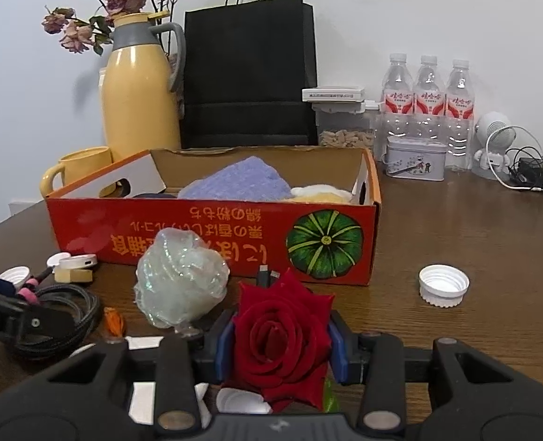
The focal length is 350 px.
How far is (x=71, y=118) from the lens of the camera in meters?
0.902

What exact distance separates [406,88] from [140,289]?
1.967ft

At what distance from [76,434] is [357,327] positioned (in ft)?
0.686

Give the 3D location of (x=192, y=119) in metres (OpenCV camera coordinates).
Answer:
(-0.160, -0.206, 0.677)

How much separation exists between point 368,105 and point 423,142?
122 millimetres

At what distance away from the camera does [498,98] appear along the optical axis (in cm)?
57.8

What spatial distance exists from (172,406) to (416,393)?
157 mm

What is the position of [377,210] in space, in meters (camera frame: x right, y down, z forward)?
(0.077, -0.008, 0.247)

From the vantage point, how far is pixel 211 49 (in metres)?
0.619

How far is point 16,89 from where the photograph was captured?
93.0cm

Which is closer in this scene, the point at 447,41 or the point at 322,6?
the point at 447,41

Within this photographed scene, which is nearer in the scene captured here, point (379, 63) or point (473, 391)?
point (473, 391)

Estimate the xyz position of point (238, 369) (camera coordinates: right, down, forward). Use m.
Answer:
(-0.011, 0.050, 0.109)

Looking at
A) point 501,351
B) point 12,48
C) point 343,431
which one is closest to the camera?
point 343,431

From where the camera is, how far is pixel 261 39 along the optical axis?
580 mm

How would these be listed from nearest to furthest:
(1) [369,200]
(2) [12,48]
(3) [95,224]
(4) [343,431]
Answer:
(4) [343,431] → (1) [369,200] → (3) [95,224] → (2) [12,48]

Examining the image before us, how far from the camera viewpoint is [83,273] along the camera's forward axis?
280 mm

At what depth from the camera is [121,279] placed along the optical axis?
11.66 inches

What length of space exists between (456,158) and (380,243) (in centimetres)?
40.0

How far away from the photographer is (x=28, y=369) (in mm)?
185

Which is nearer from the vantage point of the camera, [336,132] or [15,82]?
[336,132]

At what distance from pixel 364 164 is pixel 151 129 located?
36.7 centimetres

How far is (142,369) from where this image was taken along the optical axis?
0.087 meters
